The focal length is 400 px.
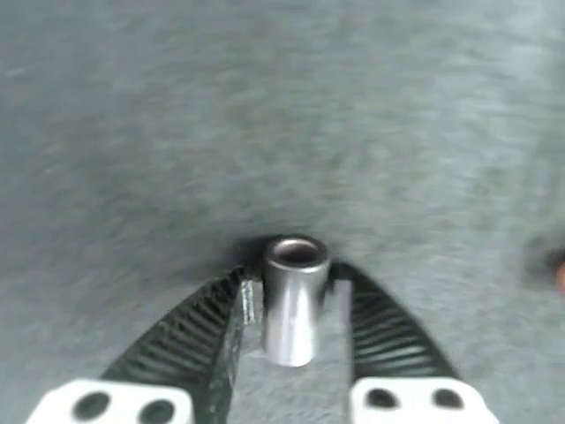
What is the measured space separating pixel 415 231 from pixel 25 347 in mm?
147

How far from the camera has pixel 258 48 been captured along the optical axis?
0.104 metres

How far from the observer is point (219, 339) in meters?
0.097

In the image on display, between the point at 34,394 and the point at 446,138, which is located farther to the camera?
the point at 34,394

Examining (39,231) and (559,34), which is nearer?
(559,34)

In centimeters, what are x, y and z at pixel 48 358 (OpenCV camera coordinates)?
(-8.8, 5.8, 15.3)

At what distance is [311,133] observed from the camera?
4.51 inches

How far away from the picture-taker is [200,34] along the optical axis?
0.102m

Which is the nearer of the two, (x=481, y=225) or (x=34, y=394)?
(x=481, y=225)

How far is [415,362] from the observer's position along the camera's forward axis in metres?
0.088

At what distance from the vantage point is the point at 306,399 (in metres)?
0.165

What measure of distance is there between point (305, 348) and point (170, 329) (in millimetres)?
48

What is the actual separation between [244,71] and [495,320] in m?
0.124

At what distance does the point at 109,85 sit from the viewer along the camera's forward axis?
108 millimetres

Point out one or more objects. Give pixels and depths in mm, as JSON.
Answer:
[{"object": "grey metal sleeve", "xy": [293, 300], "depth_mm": 117}]

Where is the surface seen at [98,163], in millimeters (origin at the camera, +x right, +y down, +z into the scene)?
(-53, -12, 119)

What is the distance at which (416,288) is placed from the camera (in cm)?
14.1
